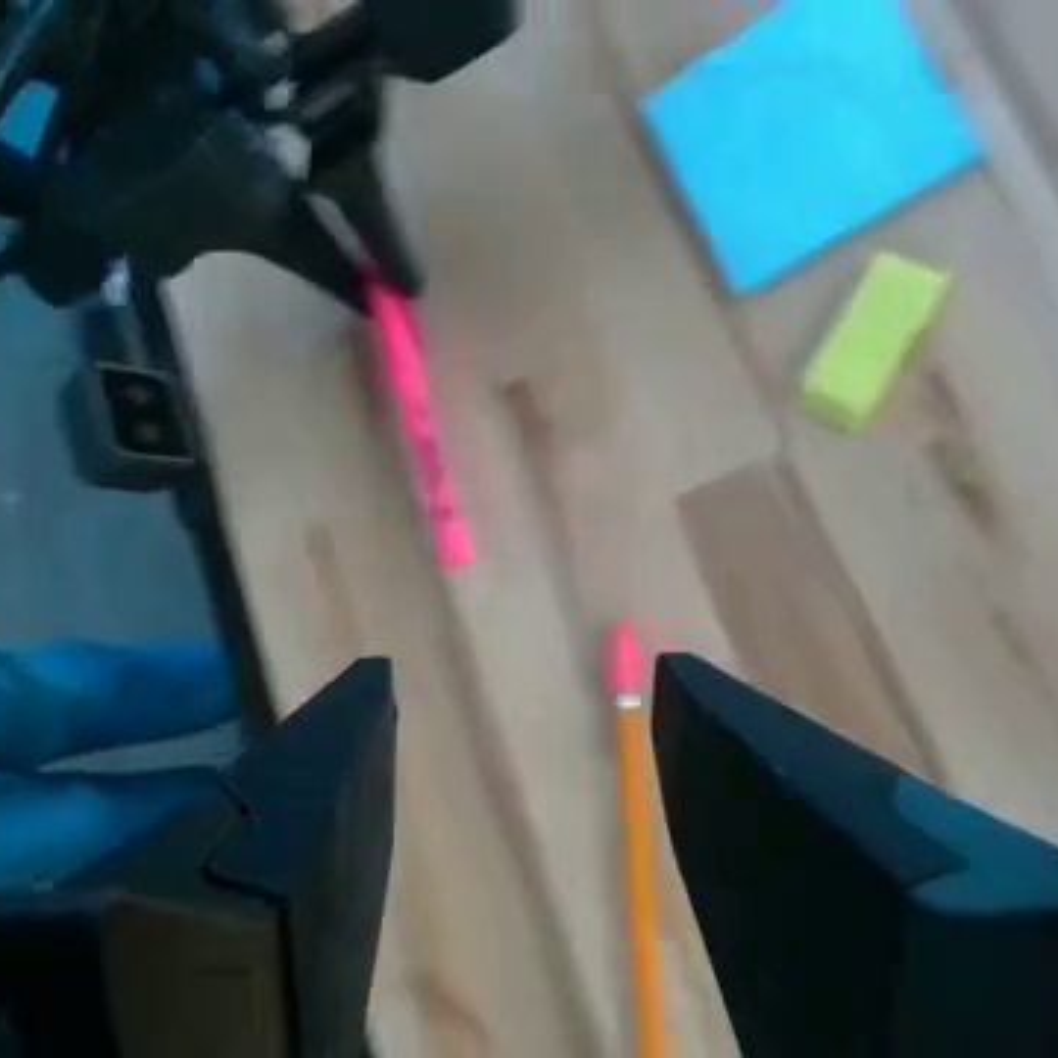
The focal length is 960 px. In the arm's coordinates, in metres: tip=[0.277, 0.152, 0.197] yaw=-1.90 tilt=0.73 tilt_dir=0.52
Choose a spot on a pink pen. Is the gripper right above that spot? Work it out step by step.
Pink pen: pixel (401, 348)
Where the gripper would land: (877, 655)
Offset right in the image ≈ -0.156 m
Offset up in the image ≈ 0.110 m
Image right, in the arm's axes = (cos(yaw), sin(yaw)) = (cos(-1.90), sin(-1.90)) = (-0.323, -0.946)
Image up, in the arm's axes = (-sin(yaw), cos(yaw)) = (0.946, -0.323)
Move = offset right * image right + offset up * image up = -0.156 * (-0.323, -0.946) + 0.110 * (0.946, -0.323) = (0.154, 0.112) m
Goal = tip + move = (0.277, 0.152) + (0.154, 0.112) = (0.431, 0.264) m
Distance to move = sqrt(0.154^2 + 0.112^2) = 0.190 m
Lined up (within 0.02 m)? 0.190 >= 0.02, so no
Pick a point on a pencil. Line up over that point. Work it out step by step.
Pencil: pixel (621, 645)
Where the gripper would land: (877, 655)
Offset right in the image ≈ -0.078 m
Offset up in the image ≈ 0.002 m
Image right, in the arm's axes = (cos(yaw), sin(yaw)) = (cos(-1.90), sin(-1.90)) = (-0.323, -0.946)
Image up, in the arm's axes = (-sin(yaw), cos(yaw)) = (0.946, -0.323)
Move = offset right * image right + offset up * image up = -0.078 * (-0.323, -0.946) + 0.002 * (0.946, -0.323) = (0.027, 0.073) m
Goal = tip + move = (0.277, 0.152) + (0.027, 0.073) = (0.304, 0.225) m
Distance to move = sqrt(0.027^2 + 0.073^2) = 0.078 m
Lined up before the move (within 0.02 m)? 0.078 >= 0.02, so no
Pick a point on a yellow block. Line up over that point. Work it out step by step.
Yellow block: pixel (894, 304)
Where the gripper would land: (877, 655)
Offset right in the image ≈ 0.009 m
Offset up in the image ≈ 0.103 m
Image right, in the arm's axes = (cos(yaw), sin(yaw)) = (cos(-1.90), sin(-1.90)) = (-0.323, -0.946)
Image up, in the arm's axes = (-sin(yaw), cos(yaw)) = (0.946, -0.323)
Move = offset right * image right + offset up * image up = 0.009 * (-0.323, -0.946) + 0.103 * (0.946, -0.323) = (0.095, -0.042) m
Goal = tip + move = (0.277, 0.152) + (0.095, -0.042) = (0.372, 0.110) m
Distance to move = sqrt(0.095^2 + (-0.042)^2) = 0.104 m
Lined up before the move (within 0.02 m)? 0.104 >= 0.02, so no
